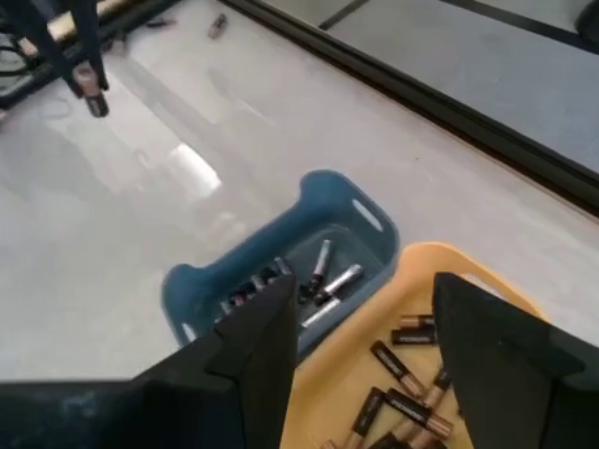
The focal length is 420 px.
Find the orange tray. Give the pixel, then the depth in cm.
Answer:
[397, 383], 26.8 cm

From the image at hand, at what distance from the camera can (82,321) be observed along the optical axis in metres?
0.377

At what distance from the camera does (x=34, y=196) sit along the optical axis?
49.5cm

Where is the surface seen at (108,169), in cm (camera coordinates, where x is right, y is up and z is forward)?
(-21.2, 6.2, 48.6)

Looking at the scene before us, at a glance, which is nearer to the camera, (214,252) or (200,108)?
(214,252)

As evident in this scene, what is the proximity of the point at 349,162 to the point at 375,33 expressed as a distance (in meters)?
1.745

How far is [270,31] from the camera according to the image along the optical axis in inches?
21.75

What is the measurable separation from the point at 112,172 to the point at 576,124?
141.2 cm

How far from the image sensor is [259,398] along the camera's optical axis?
0.070 metres

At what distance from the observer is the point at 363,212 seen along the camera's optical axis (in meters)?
0.304

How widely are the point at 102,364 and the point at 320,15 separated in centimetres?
214.8

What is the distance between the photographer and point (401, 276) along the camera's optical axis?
27.1 centimetres

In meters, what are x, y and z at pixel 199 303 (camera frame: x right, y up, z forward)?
(-0.075, -0.059, 0.323)

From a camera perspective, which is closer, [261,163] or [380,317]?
[380,317]

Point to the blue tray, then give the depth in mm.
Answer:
(319,282), 321 mm

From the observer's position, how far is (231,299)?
0.333 metres

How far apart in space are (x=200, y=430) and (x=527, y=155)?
1.156ft

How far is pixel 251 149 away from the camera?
17.22 inches
